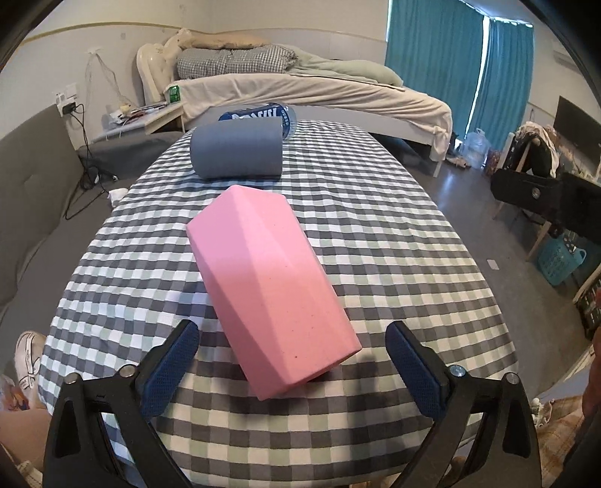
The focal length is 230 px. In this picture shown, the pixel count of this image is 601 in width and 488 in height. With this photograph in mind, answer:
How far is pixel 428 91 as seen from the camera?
2084mm

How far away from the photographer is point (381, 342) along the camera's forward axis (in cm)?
12.8

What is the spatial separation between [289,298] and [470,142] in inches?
117.50

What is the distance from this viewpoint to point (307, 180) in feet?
0.84

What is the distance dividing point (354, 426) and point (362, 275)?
104 mm

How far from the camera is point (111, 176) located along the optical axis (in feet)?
2.19

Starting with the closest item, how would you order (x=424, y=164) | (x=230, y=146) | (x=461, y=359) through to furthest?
(x=461, y=359)
(x=230, y=146)
(x=424, y=164)

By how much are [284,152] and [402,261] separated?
0.23 meters

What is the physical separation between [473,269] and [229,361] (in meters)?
0.22

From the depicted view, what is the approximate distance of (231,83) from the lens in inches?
42.68

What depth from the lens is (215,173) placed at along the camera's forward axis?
24.1 cm

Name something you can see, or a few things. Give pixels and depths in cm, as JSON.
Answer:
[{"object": "checked tablecloth", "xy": [394, 240], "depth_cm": 19.2}, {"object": "pink faceted cup", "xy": [268, 293], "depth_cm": 8.9}, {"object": "grey cup", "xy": [236, 150], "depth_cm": 21.9}]

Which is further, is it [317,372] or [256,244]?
[256,244]

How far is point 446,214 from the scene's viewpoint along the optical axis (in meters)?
1.15

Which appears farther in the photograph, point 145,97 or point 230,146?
point 145,97

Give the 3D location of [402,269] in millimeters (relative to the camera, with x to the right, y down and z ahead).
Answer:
(88, 10, 169)

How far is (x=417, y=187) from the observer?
26.6 cm

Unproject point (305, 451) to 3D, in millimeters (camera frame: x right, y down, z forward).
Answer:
(7, 96, 84)
